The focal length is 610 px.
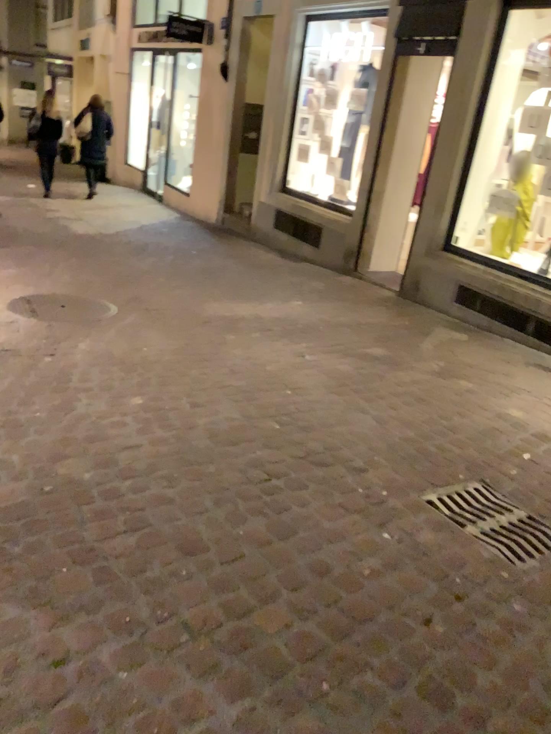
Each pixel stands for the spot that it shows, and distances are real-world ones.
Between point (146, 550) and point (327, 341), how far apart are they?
2.51 meters

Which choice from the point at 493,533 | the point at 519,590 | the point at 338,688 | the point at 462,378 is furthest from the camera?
the point at 462,378

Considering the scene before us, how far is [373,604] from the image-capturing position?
71.8 inches

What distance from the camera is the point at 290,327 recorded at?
4.42 m

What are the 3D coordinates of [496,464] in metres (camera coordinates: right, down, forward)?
(1.01, 0.48, 2.80)

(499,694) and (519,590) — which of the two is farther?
(519,590)

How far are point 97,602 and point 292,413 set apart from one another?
1.52 meters

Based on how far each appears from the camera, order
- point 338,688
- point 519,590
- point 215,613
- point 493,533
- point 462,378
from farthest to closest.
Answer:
point 462,378 → point 493,533 → point 519,590 → point 215,613 → point 338,688

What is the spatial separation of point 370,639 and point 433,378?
7.36 feet

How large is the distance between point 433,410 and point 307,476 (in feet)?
3.57

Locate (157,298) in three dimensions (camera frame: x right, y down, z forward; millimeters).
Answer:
(-893, -466, 4684)

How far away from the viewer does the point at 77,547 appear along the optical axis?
6.17 ft

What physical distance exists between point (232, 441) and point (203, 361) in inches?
38.3

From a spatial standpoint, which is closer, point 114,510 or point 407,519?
point 114,510

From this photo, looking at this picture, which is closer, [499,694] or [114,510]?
[499,694]

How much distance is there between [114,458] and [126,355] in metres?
1.17

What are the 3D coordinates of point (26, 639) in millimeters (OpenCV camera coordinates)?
(-625, 705, 1537)

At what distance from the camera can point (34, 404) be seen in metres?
2.73

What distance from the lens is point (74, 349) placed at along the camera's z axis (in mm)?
3447

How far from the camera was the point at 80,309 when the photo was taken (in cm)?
417

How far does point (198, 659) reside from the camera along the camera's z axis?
5.10ft

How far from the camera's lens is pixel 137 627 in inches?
64.1

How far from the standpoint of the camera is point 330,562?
6.54ft
